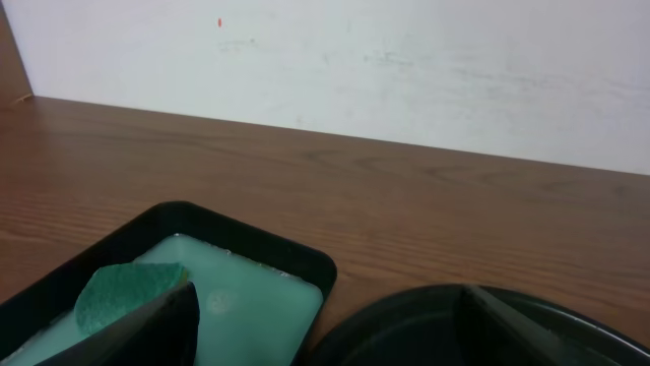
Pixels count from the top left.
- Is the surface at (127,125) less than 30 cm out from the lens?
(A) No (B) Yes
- A
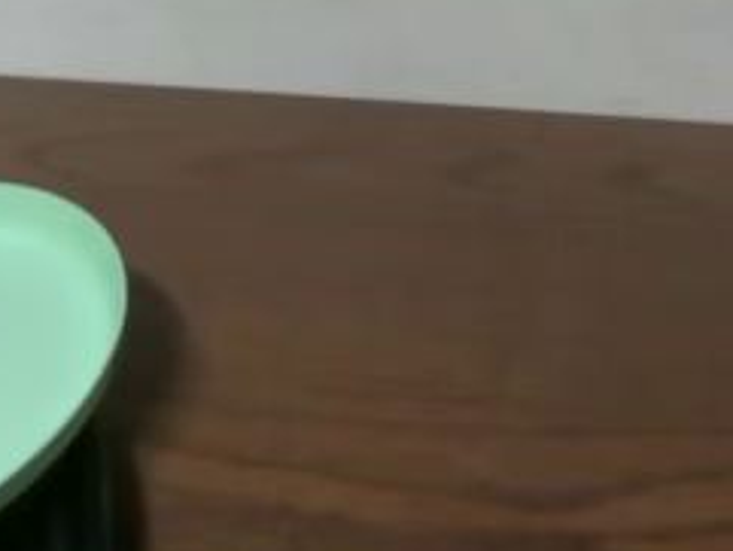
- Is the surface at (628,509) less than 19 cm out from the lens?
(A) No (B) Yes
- A
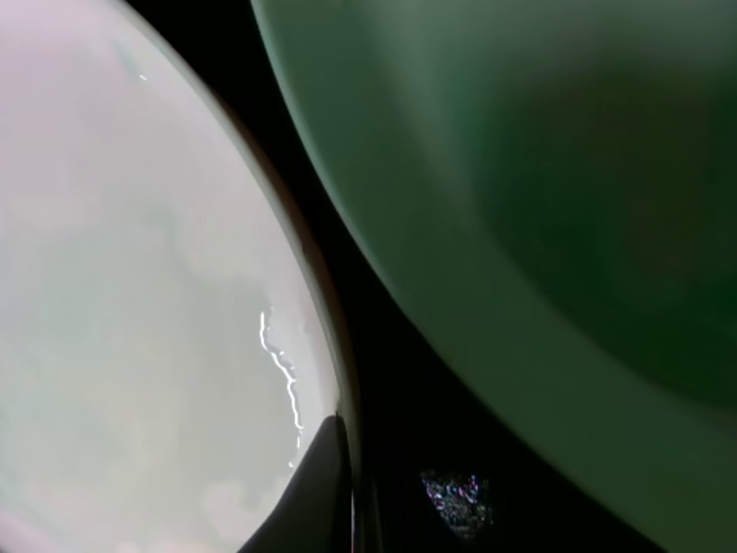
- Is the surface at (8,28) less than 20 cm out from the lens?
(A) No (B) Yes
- B
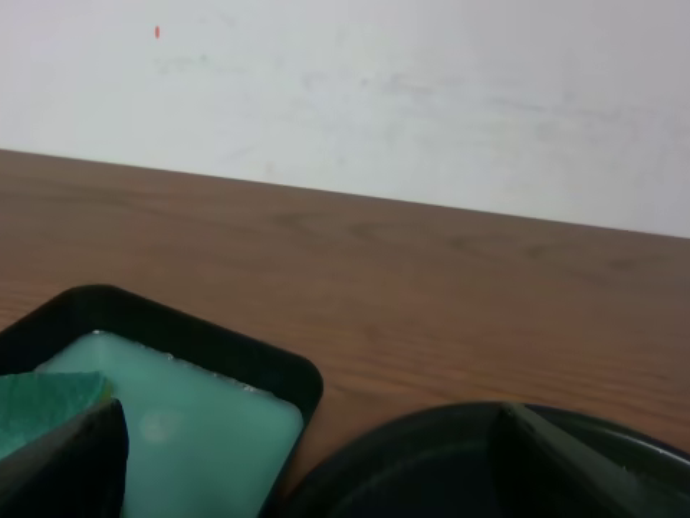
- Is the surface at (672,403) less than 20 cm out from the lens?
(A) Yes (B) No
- B
